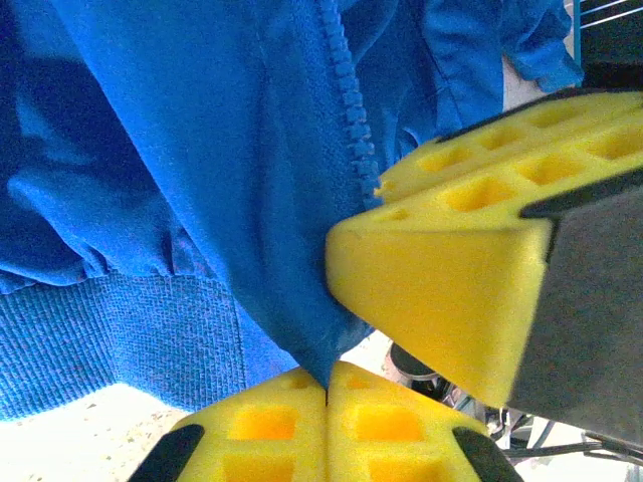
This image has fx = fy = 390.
Prompt: depth check: the point at [222, 225] vs the point at [54, 259], which is farther
Response: the point at [54, 259]

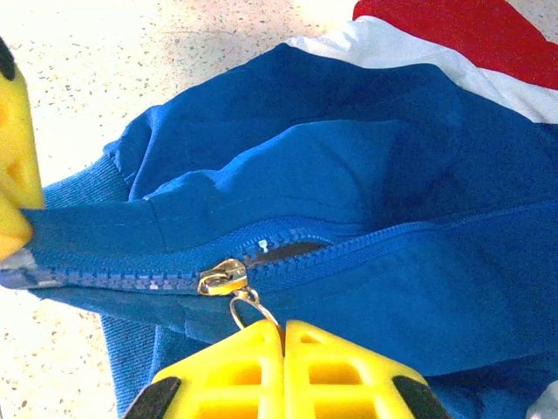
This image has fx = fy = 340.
Prompt: depth check: the point at [99, 115] vs the point at [132, 276], which is farther
Response: the point at [99, 115]

